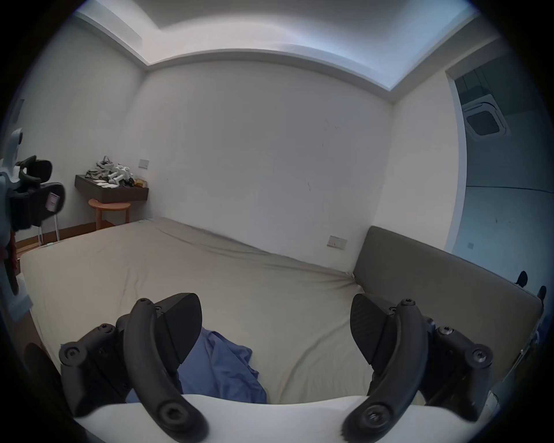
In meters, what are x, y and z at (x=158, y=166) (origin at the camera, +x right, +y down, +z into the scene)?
(-1.239, -0.575, 1.363)

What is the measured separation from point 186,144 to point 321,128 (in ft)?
4.21

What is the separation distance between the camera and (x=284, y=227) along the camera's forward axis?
1.41 meters

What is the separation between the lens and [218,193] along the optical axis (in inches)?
54.57

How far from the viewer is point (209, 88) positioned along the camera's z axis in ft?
4.00

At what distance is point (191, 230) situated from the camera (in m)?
1.34

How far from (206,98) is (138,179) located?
3.621 feet

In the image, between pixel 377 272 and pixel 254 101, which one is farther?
pixel 254 101

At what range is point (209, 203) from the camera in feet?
4.60

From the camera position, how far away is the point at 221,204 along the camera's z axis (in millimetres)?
1398

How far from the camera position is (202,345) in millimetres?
387

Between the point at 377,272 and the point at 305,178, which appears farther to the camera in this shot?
the point at 305,178

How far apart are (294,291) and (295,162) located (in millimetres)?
1001

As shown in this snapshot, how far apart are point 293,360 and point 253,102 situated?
5.915 ft

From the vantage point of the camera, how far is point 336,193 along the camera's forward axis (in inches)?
53.05

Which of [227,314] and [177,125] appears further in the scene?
[177,125]

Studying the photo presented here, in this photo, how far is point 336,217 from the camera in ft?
4.51

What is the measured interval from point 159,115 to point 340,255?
243.3 cm

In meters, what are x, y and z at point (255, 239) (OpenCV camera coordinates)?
(-0.188, 0.155, 1.430)

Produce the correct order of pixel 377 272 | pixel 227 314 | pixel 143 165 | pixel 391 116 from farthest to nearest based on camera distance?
1. pixel 143 165
2. pixel 391 116
3. pixel 377 272
4. pixel 227 314

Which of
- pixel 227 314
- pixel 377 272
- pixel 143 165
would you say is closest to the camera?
pixel 227 314

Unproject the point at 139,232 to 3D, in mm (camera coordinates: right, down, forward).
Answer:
(-1030, 77, 939)

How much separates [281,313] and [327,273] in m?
0.72
